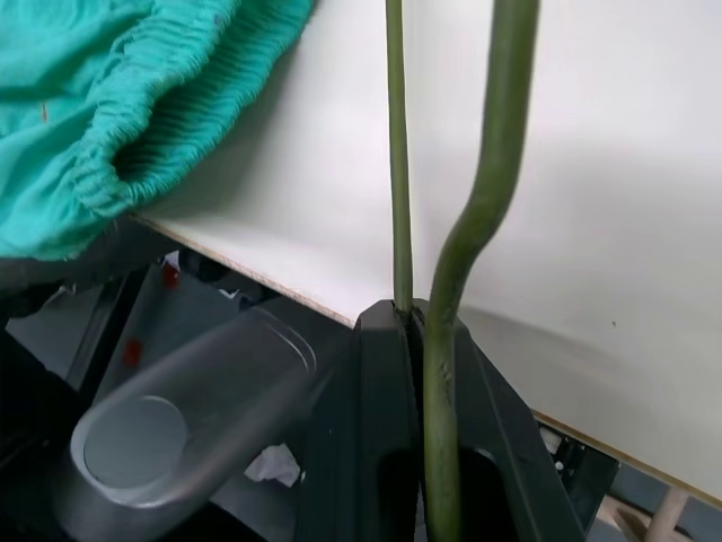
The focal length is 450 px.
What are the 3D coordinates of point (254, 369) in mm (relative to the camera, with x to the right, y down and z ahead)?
(-74, 71, 325)

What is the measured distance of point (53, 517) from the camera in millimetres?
243

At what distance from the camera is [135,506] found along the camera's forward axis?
0.796 ft

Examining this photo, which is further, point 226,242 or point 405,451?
point 226,242

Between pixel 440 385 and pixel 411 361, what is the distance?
1.0cm

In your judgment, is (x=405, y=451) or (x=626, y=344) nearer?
(x=405, y=451)

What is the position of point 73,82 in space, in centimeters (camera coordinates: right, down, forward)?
(-8.6, -5.8, 13.5)

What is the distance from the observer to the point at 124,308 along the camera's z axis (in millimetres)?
826

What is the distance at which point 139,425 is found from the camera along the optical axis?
0.262 metres

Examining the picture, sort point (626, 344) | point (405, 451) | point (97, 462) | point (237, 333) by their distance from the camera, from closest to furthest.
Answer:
point (405, 451) → point (626, 344) → point (97, 462) → point (237, 333)

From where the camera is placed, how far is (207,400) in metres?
0.290

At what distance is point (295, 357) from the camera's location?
1.154ft

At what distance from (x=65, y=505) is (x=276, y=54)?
255mm

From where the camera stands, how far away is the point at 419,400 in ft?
0.223

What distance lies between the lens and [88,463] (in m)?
0.241

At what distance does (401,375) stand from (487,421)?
14 millimetres

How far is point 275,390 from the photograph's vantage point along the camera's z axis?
32.8 centimetres

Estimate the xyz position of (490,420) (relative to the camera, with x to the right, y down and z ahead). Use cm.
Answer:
(1.8, 2.0, 6.1)

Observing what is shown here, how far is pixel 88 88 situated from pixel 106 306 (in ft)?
2.533

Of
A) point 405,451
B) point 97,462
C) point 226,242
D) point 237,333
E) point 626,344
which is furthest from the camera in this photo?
point 237,333

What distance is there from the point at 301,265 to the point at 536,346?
0.069 meters

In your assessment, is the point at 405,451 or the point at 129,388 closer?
the point at 405,451
